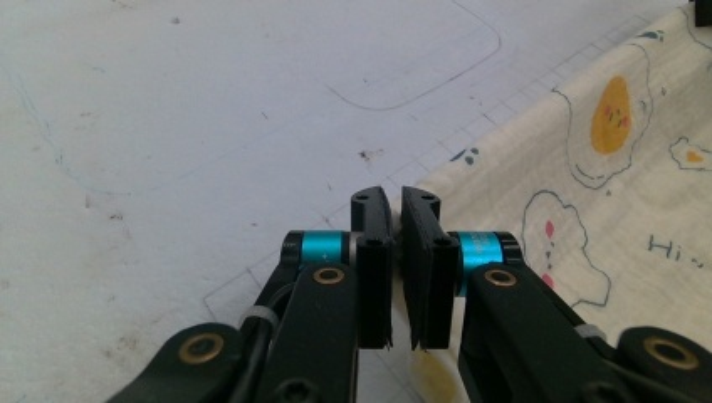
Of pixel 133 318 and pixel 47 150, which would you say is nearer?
pixel 133 318

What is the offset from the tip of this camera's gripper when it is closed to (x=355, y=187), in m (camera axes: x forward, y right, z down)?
(0.061, -0.010, -0.014)

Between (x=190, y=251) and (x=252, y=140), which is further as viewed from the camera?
(x=252, y=140)

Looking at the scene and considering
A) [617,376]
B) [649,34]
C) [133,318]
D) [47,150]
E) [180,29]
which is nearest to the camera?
[617,376]

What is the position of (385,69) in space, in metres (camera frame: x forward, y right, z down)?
(0.226, 0.018, -0.082)

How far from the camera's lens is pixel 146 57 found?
0.677ft

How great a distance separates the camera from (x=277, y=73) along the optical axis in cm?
21.2

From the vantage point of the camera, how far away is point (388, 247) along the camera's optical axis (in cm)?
7.8

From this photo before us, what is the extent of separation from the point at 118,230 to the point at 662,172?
10.75 inches

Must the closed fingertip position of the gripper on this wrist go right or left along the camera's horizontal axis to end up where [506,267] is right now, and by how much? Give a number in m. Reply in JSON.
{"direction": "right", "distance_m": 0.020}

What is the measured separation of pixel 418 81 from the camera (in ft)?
0.735

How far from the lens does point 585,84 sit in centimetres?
17.4

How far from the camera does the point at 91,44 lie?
8.15 inches

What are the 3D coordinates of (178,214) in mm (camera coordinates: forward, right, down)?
(156, -76, 5)

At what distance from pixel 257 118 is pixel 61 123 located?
92 mm

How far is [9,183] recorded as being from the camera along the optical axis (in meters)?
0.154

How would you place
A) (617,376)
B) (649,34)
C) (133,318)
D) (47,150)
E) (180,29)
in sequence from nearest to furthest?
(617,376) → (133,318) → (47,150) → (649,34) → (180,29)

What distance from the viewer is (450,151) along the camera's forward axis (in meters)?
0.195

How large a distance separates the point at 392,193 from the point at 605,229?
0.104 m

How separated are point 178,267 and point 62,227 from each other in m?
0.051

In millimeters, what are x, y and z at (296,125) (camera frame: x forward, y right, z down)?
(192, -31, -40)

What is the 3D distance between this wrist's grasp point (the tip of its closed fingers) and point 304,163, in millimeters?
78

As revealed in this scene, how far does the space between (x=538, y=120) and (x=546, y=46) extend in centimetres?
14.1

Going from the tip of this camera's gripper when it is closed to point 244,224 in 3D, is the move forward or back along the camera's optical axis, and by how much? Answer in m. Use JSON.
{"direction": "forward", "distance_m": 0.043}

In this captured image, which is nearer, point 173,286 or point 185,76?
point 173,286

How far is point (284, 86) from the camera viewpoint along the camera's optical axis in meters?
0.207

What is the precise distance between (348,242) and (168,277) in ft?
0.305
